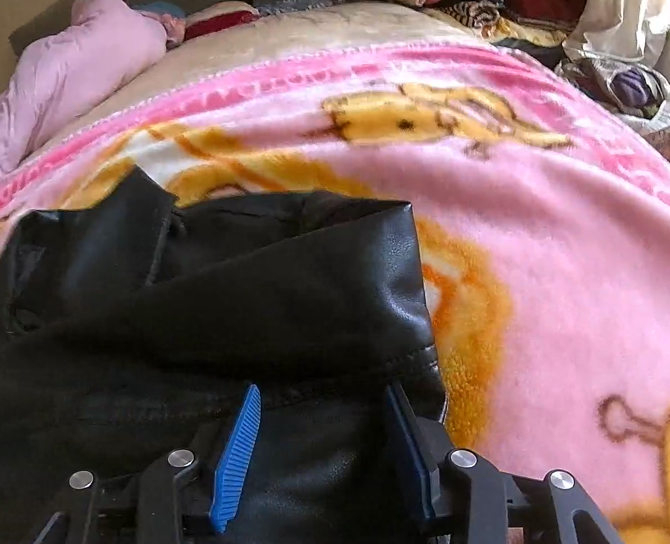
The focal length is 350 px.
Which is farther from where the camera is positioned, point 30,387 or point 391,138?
point 391,138

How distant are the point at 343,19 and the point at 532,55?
0.789 m

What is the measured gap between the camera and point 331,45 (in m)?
0.572

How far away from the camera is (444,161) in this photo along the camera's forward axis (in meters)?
0.196

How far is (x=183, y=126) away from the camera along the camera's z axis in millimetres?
318

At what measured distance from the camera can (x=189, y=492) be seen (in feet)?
0.204

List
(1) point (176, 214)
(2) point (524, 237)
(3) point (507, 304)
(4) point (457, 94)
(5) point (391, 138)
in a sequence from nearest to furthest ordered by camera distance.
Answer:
(3) point (507, 304) < (2) point (524, 237) < (1) point (176, 214) < (5) point (391, 138) < (4) point (457, 94)

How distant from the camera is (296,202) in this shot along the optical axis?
18.1cm

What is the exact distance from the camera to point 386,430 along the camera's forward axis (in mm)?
100

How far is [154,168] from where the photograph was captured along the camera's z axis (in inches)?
10.37

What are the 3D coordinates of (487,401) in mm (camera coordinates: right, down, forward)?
(57, 46, 112)

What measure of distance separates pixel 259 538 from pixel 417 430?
59mm

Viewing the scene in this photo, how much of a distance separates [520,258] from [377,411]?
4.07 inches

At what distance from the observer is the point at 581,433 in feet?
0.308

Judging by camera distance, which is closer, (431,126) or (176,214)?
(176,214)

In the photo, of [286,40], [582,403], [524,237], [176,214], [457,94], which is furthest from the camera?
[286,40]

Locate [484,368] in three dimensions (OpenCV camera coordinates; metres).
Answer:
(0.059, 0.036, 0.121)

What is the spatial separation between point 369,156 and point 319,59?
350mm

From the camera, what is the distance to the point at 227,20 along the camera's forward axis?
43.88 inches

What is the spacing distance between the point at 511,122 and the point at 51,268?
0.386 meters

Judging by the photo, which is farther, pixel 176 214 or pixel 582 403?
pixel 176 214

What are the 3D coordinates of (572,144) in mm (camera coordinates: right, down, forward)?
(200, -114, 226)

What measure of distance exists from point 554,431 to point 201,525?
0.389ft
